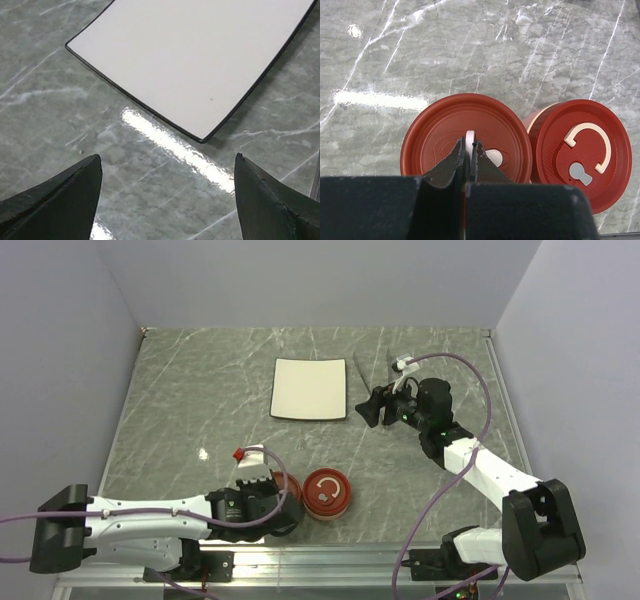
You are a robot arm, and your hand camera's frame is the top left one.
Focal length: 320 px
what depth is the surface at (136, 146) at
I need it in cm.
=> 33.4 cm
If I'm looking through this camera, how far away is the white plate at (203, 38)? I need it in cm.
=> 34.0 cm
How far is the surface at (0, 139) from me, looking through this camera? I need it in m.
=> 0.397 m
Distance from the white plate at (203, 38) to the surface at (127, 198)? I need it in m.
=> 0.184 m
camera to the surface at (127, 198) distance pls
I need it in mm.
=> 315 mm
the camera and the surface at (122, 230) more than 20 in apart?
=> nope
